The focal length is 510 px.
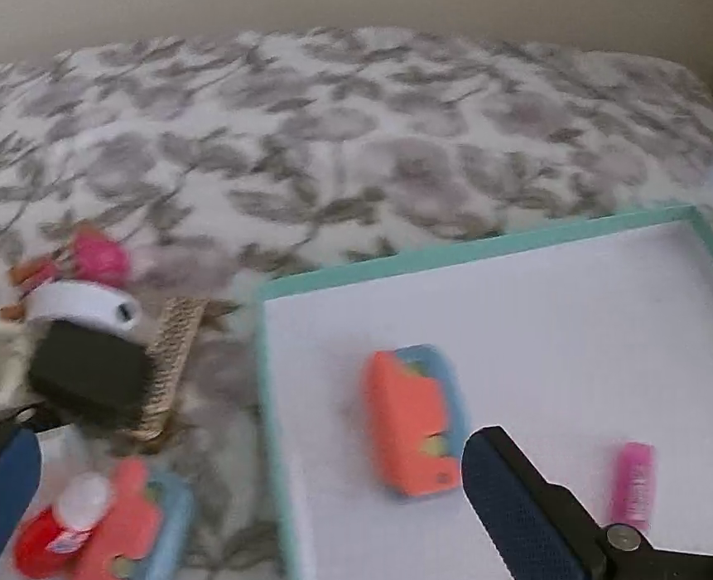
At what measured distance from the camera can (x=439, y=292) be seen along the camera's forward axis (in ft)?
0.900

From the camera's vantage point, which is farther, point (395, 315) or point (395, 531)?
point (395, 315)

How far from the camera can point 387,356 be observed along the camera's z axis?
232 mm

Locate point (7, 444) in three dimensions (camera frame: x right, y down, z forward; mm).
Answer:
(-65, 31, 77)

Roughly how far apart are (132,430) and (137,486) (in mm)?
30

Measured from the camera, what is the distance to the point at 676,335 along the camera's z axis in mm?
263

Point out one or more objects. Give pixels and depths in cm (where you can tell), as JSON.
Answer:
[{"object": "orange-and-blue case", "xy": [141, 540], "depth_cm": 18.4}, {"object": "white cap", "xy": [84, 498], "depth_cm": 16.8}, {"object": "pink tube", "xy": [633, 484], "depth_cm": 20.7}, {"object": "white ring", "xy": [85, 306]}, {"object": "black box", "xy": [91, 374], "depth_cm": 21.3}]

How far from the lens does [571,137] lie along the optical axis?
1.174 ft

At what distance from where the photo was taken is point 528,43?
1.438 feet

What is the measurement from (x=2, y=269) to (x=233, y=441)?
0.676 feet

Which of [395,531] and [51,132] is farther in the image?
[51,132]

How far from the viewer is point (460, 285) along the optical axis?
277mm

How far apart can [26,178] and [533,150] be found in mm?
387

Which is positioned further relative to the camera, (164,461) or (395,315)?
(395,315)

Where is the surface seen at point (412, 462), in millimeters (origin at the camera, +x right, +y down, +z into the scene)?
(26, 71, 205)

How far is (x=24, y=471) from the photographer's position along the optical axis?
81 millimetres

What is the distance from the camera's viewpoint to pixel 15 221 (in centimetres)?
30.7

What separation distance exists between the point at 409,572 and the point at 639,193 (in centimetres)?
29.2
